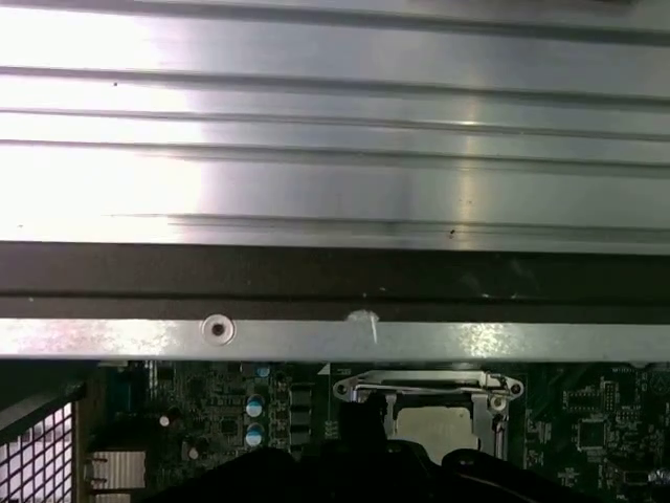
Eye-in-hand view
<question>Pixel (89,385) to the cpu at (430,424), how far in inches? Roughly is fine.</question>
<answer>6 inches.</answer>
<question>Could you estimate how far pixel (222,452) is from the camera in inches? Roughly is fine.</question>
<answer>8 inches.</answer>
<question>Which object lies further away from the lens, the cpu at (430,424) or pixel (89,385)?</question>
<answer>The cpu at (430,424).</answer>
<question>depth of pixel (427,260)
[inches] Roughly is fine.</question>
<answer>3 inches.</answer>
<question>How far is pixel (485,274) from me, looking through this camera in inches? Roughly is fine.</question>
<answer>3 inches.</answer>
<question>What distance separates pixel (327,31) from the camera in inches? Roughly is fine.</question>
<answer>9 inches.</answer>
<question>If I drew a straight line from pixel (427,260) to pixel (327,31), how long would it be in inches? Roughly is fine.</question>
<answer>8 inches.</answer>
